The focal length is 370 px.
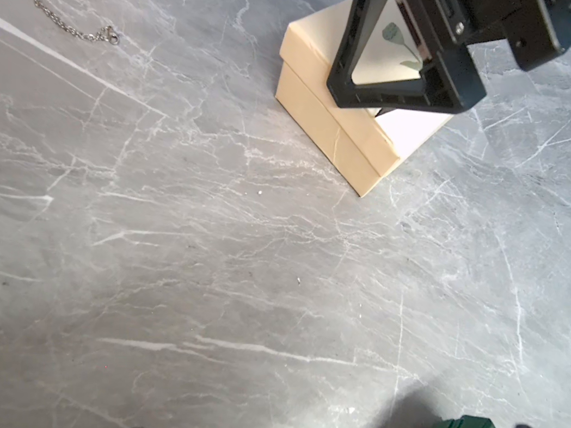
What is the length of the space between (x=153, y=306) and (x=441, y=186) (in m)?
0.200

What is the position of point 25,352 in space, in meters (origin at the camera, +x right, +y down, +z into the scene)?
(-0.106, 0.054, 0.163)

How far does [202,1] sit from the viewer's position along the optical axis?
0.256 meters

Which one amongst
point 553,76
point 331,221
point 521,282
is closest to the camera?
point 331,221

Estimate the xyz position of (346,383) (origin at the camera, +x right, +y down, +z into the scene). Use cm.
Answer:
(3.3, 8.5, 18.9)

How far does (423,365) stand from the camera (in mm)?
203

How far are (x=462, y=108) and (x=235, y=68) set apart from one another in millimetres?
156

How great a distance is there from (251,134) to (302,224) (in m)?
0.060

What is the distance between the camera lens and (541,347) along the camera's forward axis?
0.753 feet

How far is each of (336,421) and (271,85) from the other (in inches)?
7.61

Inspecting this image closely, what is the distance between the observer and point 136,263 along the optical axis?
0.186 meters

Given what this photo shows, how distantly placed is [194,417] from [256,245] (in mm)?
83

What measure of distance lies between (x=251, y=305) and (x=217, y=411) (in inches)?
1.92

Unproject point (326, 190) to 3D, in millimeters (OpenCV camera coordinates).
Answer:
(26, -14, 229)

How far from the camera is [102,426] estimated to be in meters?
0.159

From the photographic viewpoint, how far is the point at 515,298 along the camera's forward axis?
0.781 feet

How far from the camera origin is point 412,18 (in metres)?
0.125

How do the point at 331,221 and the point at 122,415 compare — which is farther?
the point at 331,221

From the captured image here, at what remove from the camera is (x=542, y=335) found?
233 mm

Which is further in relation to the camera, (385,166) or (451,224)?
(451,224)

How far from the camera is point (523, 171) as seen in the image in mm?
287

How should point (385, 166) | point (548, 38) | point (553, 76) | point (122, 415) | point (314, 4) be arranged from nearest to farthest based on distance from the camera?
1. point (548, 38)
2. point (122, 415)
3. point (385, 166)
4. point (314, 4)
5. point (553, 76)

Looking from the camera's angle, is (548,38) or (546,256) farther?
(546,256)
